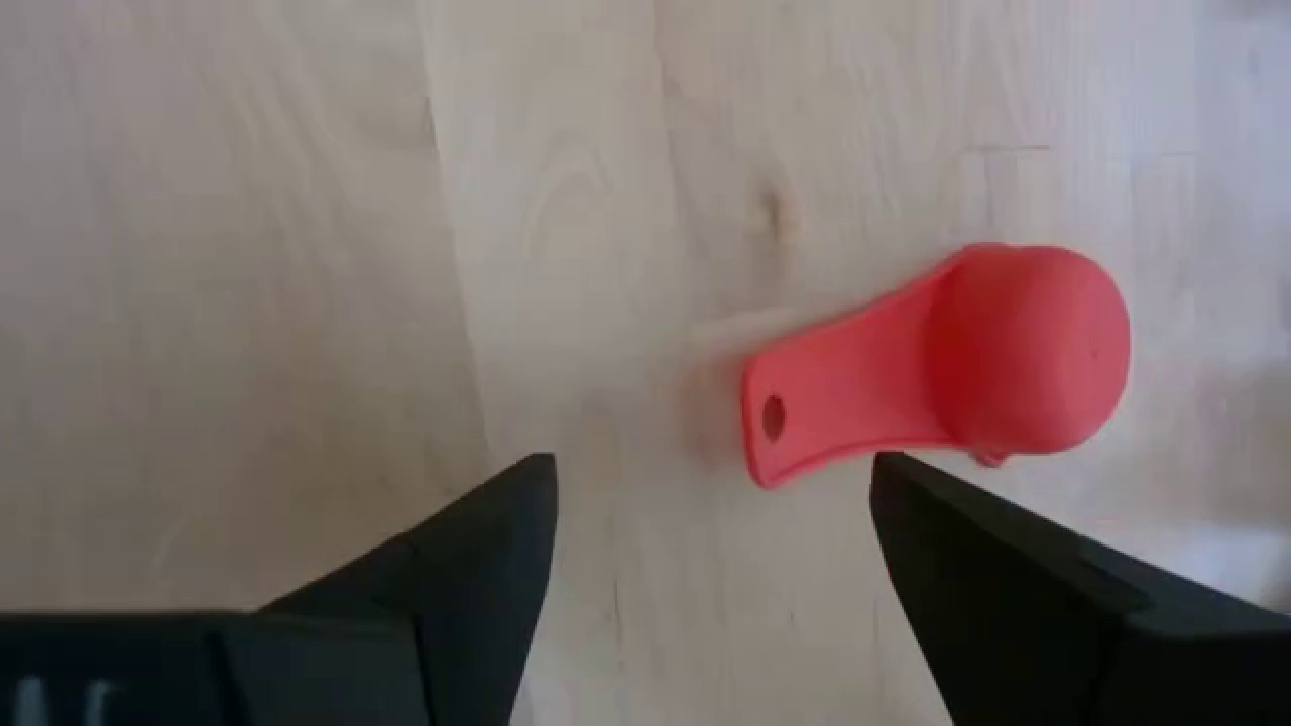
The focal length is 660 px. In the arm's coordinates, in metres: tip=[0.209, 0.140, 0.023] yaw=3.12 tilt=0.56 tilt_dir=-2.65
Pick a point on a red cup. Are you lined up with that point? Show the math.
Red cup: pixel (975, 366)
Going straight down, the gripper lands at: (625, 442)
Offset right in the picture ~ 0.089 m
Offset up in the picture ~ 0.014 m
Picture right, in the arm's axes = (cos(yaw), sin(yaw)) = (cos(3.12), sin(3.12)) = (-1.000, 0.022)
Picture up, in the arm's axes = (-sin(yaw), cos(yaw)) = (-0.022, -1.000)
Move = offset right * picture right + offset up * picture up = 0.089 * (-1.000, 0.022) + 0.014 * (-0.022, -1.000) = (-0.089, -0.012) m
Target = tip + move = (0.209, 0.140) + (-0.089, -0.012) = (0.120, 0.128) m
Distance to move = sqrt((-0.089)**2 + (-0.012)**2) = 0.090 m
Lined up (within 0.02 m)? 0.090 >= 0.02, so no
